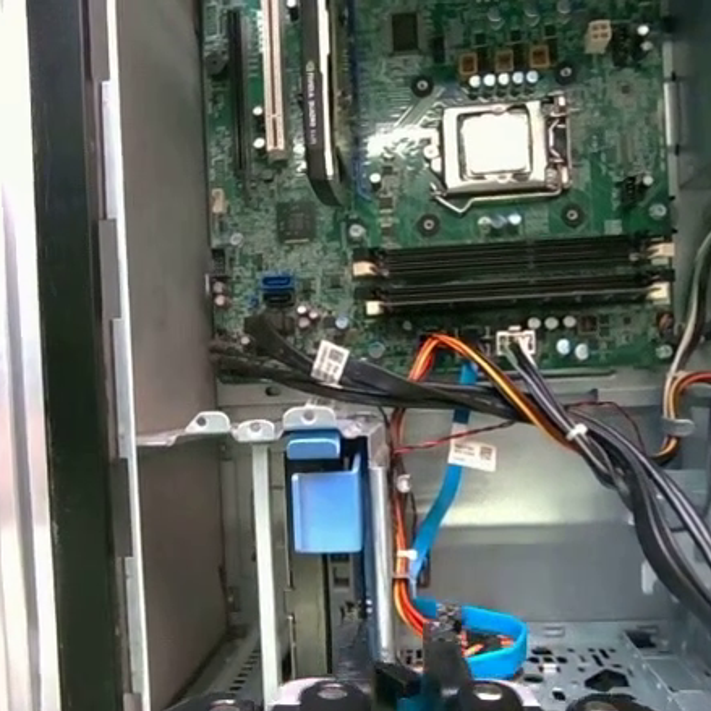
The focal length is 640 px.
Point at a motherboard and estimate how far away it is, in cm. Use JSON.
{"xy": [431, 166], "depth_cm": 34.0}
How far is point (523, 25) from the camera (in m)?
0.335
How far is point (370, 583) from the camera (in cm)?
21.9
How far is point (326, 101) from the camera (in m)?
0.278
